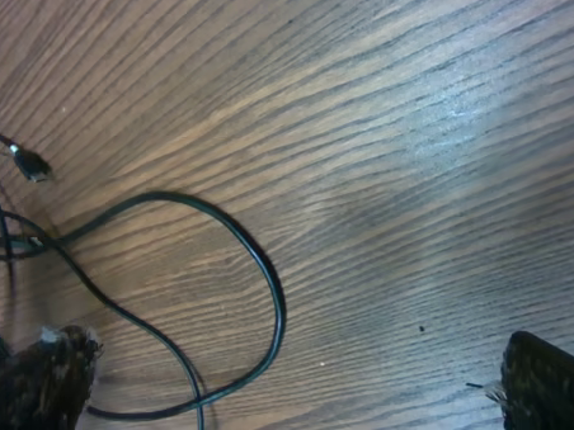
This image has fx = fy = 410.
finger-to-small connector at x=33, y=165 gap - 26.6 cm
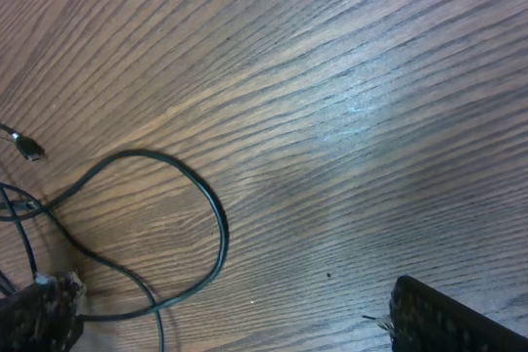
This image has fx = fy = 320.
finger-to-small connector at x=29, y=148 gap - 26.3 cm
